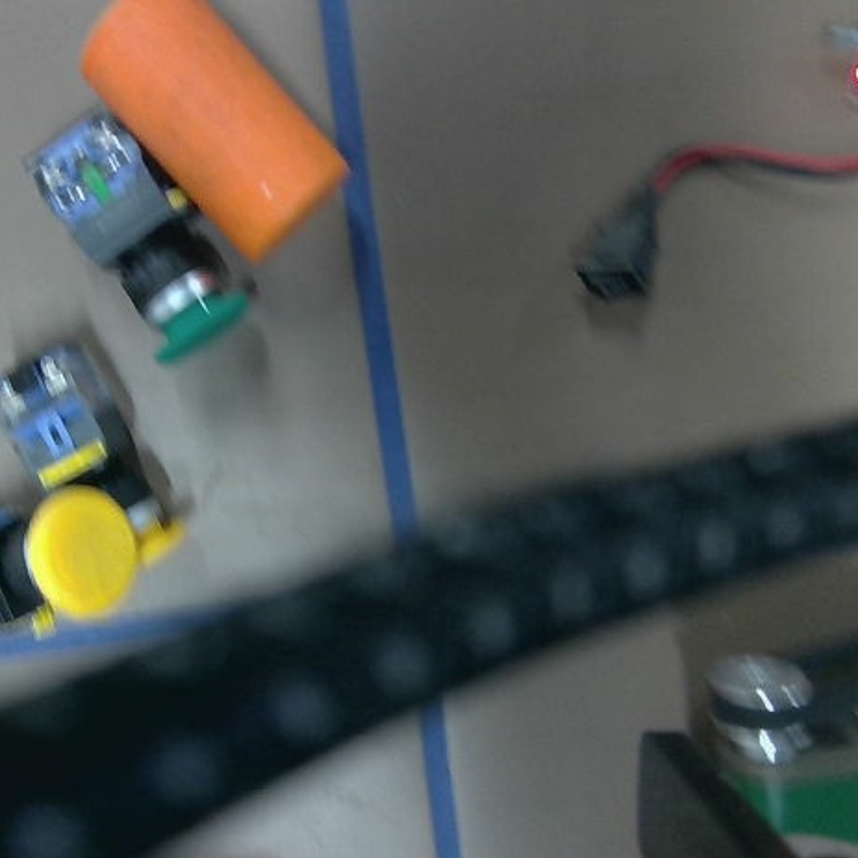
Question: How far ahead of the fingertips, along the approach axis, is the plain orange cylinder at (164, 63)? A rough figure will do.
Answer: Around 12cm to go.

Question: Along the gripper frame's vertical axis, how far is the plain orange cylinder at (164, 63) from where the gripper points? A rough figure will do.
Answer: Move the gripper 16cm up.

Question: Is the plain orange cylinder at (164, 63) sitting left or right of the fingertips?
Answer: Hmm, left.

